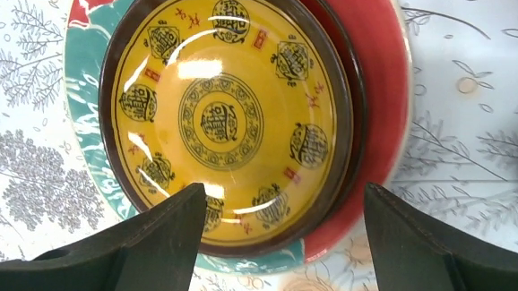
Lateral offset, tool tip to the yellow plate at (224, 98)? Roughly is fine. left 33 mm
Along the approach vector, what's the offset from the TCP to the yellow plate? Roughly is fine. 62 mm
